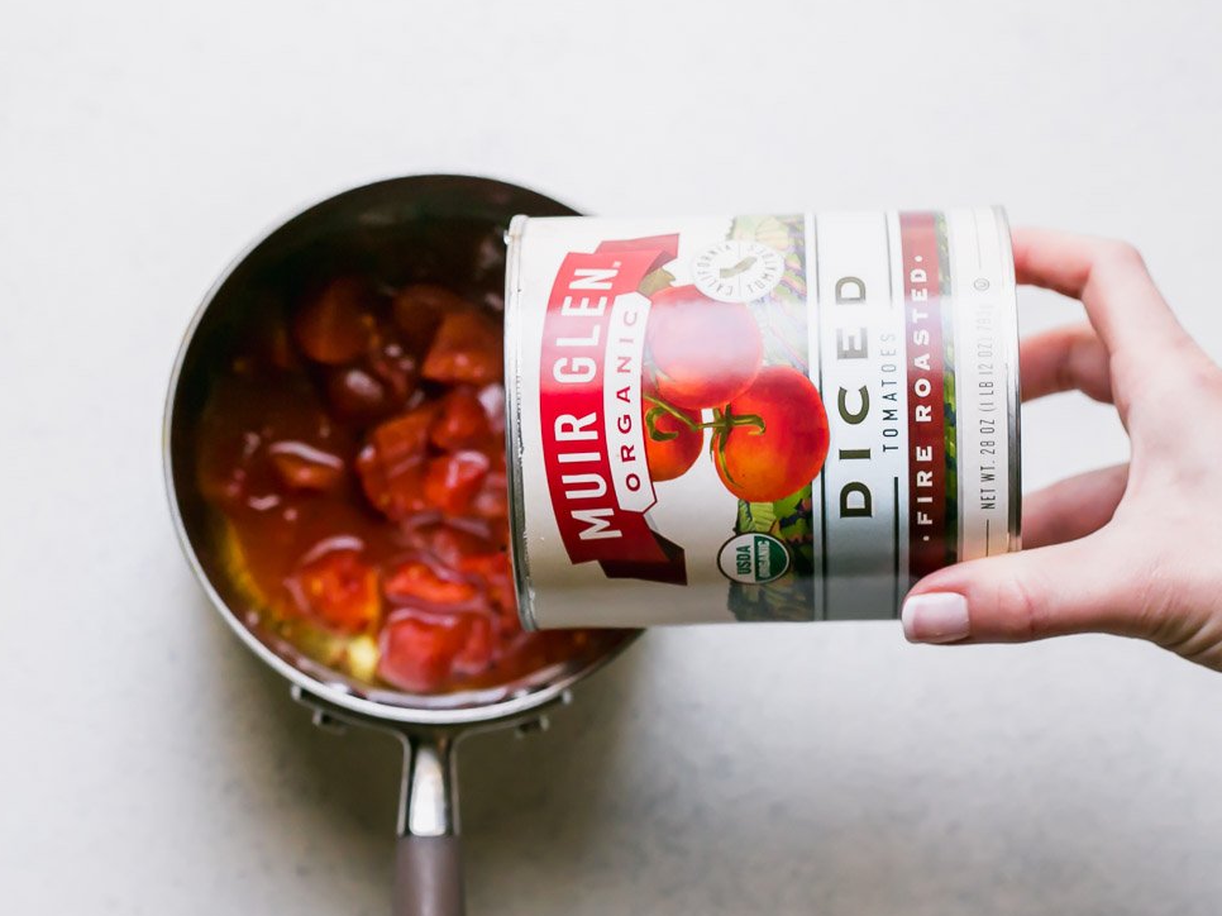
The true length of the diced tomato chunk at x=396, y=464, not its pixel size, is 3.0cm.
The true width of the can of diced tomatoes at x=757, y=413 is 9.6cm.
Side to side, the width of the diced tomato chunk at x=396, y=464 is about 2.0cm.
